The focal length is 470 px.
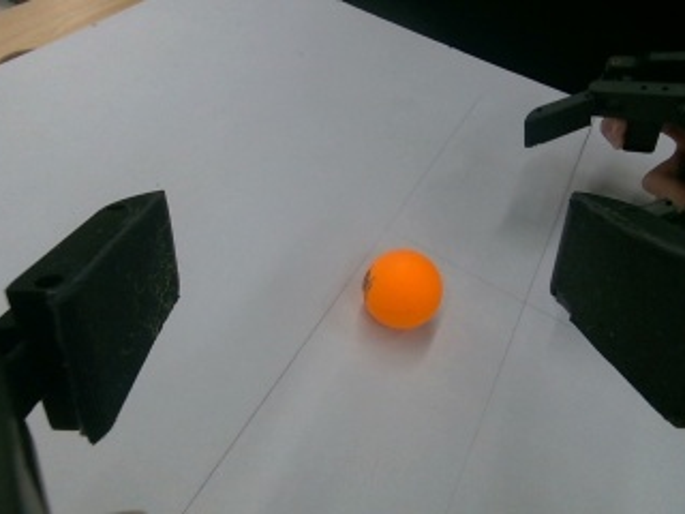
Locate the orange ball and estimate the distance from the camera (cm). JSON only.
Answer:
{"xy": [403, 288], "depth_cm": 22.0}

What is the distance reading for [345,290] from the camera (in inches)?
10.10

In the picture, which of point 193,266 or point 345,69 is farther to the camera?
point 345,69

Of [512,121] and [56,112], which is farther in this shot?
[512,121]

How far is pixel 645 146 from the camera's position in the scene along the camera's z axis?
0.289 metres

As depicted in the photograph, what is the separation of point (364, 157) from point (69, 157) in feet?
0.624

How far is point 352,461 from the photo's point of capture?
20.2 cm

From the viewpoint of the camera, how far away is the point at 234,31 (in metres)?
0.405

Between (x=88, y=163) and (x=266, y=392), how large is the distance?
18.3 centimetres

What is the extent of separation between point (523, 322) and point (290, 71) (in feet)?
0.872

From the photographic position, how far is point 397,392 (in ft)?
0.738

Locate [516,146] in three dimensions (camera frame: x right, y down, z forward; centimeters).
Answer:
(13.7, -8.7, 36.6)

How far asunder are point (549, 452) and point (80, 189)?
0.288 meters

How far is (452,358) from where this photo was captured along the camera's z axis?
0.241 metres

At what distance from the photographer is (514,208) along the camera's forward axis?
0.320 meters

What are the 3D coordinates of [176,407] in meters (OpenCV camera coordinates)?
(-0.073, 0.067, 0.204)

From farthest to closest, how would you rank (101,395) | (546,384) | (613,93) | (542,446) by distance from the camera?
(613,93)
(546,384)
(542,446)
(101,395)

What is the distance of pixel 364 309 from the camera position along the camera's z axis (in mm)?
251
